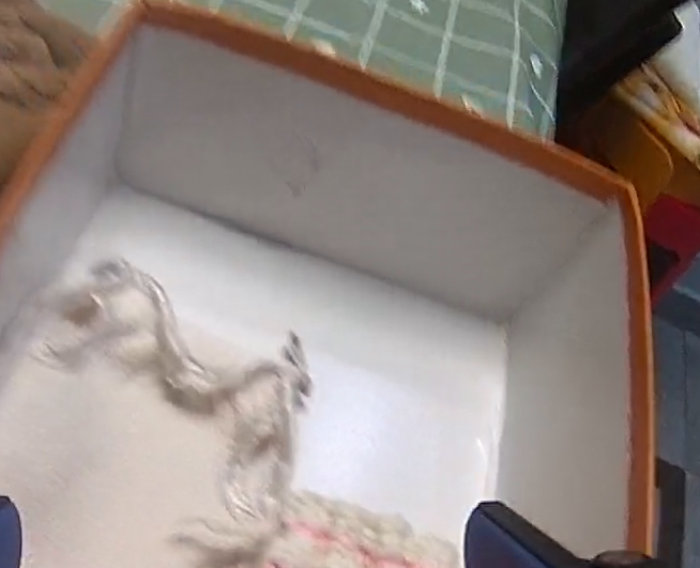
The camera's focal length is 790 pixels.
**How far off is the surface at (461, 229) from whoever took this picture? No need to be exact.**
0.35 m.

**How far off is the orange box at pixel (644, 349) from whoever took this picture? No need to be exact.**
0.26 m.

**How far off is the cream pouch at pixel (107, 476) from whoever took this picture? No need to be exact.**
0.29 m.

**How far off is the surface at (375, 77) from whoever took this picture? No need to be exact.**
0.29 m.

**How far off is the surface at (97, 392) from whoever took this picture? No need to be exact.**
0.30 m.

